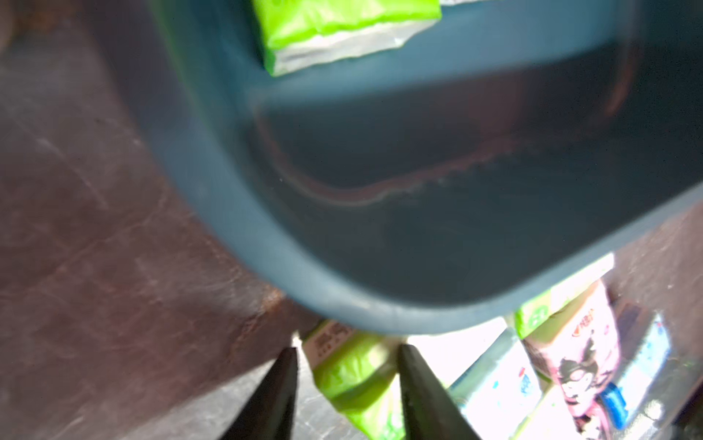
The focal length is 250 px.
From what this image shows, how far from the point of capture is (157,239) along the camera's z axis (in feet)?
0.264

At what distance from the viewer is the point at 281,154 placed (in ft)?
0.277

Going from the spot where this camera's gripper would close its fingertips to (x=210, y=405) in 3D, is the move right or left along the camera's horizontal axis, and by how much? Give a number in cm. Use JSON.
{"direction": "left", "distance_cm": 5.3}

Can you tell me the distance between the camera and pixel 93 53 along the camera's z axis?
0.068m

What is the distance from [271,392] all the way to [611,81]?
23.0 cm

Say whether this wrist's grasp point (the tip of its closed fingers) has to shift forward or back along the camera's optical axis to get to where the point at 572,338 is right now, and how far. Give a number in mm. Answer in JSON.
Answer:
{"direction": "forward", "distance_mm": 39}

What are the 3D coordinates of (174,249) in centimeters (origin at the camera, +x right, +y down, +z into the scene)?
(-5.8, 1.0, 8.3)

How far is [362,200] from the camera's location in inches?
3.84

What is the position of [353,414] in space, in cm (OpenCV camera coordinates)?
(0.1, 6.3, 8.4)

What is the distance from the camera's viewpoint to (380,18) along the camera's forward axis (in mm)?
64

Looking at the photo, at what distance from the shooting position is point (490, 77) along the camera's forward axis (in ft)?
0.379

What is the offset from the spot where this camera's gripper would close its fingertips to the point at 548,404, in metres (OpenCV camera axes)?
(0.108, 0.044, 0.038)

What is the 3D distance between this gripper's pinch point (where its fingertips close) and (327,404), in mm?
37

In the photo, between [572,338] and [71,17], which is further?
[572,338]

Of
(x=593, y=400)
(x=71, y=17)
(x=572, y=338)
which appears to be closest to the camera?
(x=71, y=17)

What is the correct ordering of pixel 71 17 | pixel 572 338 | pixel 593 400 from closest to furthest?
pixel 71 17, pixel 572 338, pixel 593 400

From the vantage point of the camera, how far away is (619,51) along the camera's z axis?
0.145 meters

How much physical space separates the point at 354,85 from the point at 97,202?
0.294ft

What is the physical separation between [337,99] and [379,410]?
105mm

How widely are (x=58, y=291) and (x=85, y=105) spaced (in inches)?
2.03

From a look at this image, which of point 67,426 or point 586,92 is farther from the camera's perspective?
point 586,92

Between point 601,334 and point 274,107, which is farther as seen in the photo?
point 601,334

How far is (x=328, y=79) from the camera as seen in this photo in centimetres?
8.8

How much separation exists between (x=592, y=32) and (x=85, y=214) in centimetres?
24.1

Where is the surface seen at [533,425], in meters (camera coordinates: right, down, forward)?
(0.099, 0.103, 0.131)

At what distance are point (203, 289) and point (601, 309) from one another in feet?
0.670

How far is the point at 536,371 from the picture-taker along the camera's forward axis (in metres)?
0.142
